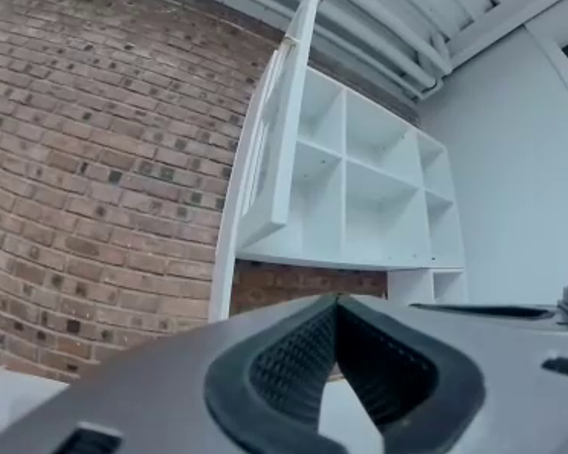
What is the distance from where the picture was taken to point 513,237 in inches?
33.00

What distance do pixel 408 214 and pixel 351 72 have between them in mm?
1087

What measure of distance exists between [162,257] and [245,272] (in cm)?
27.1

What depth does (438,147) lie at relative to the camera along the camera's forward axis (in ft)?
3.229

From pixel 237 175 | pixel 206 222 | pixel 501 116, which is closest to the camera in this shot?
pixel 237 175

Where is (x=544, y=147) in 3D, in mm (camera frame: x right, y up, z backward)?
(1334, 363, -676)

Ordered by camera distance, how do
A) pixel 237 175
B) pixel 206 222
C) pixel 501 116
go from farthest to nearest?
pixel 501 116
pixel 206 222
pixel 237 175

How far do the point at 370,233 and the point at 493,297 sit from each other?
79.3 cm

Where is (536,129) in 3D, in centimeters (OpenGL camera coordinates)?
(134.8, 48.4, -70.5)

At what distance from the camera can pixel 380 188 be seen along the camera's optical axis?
877 millimetres

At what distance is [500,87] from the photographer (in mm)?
888

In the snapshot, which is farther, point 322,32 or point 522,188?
point 322,32

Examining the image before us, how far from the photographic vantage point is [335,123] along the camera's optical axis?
758 mm

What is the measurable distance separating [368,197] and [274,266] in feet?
1.660

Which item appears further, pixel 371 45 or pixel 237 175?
pixel 371 45

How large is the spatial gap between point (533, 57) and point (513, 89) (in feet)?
0.900

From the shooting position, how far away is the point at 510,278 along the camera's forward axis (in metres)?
0.833

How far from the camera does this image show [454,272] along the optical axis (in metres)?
0.888

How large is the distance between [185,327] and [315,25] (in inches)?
60.81

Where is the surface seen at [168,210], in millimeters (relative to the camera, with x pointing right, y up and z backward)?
(-379, 46, -751)

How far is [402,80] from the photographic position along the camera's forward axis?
1243 millimetres

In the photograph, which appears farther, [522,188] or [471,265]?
[471,265]

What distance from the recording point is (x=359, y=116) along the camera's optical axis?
89.1 centimetres
